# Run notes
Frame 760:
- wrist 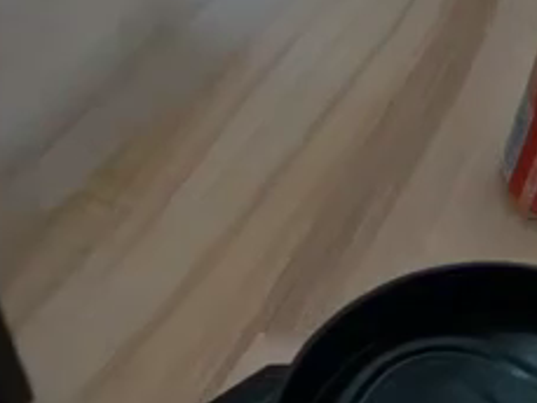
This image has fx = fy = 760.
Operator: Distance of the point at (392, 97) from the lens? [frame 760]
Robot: 0.385 m
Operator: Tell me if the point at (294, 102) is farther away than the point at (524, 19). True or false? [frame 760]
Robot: false
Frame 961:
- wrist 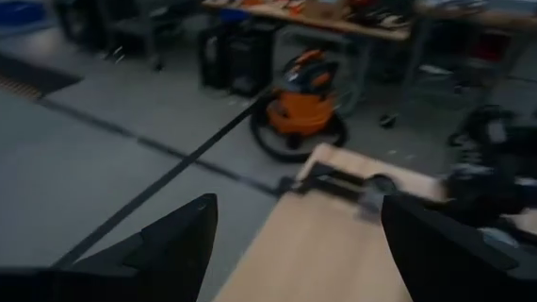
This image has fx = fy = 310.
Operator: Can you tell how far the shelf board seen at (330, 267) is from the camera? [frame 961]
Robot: 0.390 m
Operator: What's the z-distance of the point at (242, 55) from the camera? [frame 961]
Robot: 2.899 m
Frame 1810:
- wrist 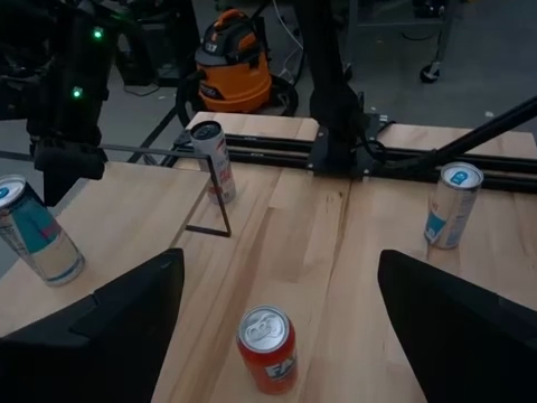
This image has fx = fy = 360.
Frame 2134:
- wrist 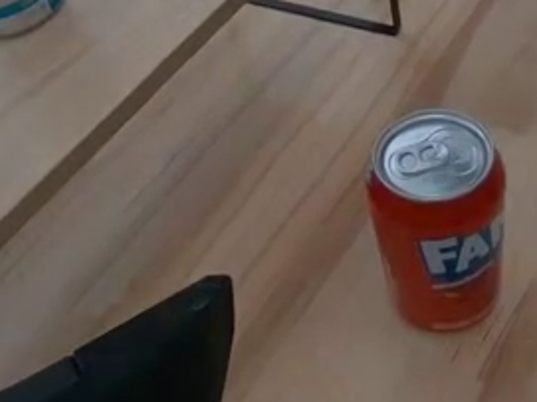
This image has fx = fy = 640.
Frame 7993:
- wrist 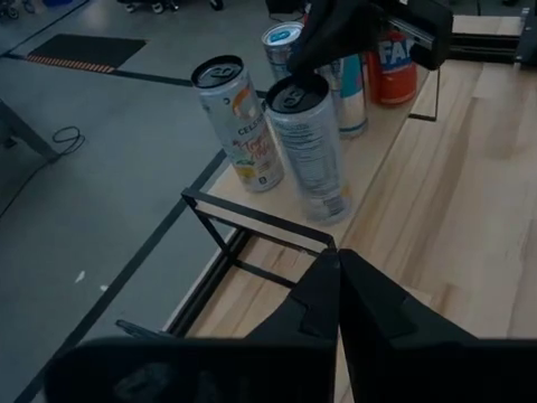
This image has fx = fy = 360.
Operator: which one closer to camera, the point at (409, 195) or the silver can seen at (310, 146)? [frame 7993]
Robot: the silver can seen at (310, 146)
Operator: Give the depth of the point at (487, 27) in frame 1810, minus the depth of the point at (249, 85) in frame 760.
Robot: 2.830 m
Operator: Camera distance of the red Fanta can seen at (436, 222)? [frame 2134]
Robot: 0.273 m
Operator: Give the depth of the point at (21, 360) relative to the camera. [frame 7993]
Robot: 1.601 m
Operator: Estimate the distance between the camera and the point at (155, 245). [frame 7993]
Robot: 1.793 m
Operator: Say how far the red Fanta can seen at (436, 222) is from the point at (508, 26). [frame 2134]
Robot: 0.302 m
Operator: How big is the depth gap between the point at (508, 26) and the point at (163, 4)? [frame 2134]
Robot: 0.137 m
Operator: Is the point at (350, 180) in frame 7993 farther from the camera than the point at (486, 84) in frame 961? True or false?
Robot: false
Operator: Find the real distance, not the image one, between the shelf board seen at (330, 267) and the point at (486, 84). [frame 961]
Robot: 2.633 m
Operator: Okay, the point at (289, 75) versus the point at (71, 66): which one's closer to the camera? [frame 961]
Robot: the point at (289, 75)
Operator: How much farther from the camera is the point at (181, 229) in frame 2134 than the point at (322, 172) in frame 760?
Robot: 0.118 m
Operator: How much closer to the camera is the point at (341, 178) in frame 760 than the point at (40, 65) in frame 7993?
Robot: 3.296 m
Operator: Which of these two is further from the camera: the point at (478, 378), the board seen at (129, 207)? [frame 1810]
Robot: the board seen at (129, 207)
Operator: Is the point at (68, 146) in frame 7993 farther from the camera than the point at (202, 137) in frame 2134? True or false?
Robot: true
